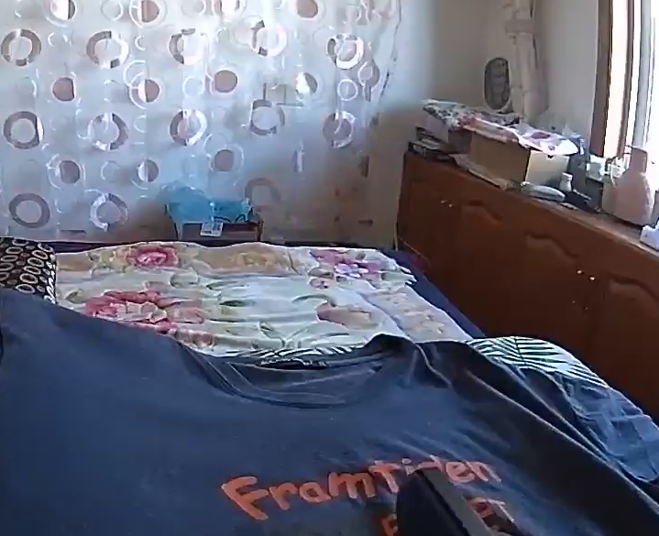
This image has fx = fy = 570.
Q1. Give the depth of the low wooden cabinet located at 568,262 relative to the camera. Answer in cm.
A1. 161

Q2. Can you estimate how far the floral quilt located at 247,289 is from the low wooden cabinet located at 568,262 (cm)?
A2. 97

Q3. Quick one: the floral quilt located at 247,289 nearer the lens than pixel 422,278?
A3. Yes

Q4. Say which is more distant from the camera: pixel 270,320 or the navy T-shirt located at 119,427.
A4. pixel 270,320

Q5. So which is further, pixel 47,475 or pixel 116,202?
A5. pixel 116,202

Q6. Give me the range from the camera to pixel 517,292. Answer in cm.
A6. 182

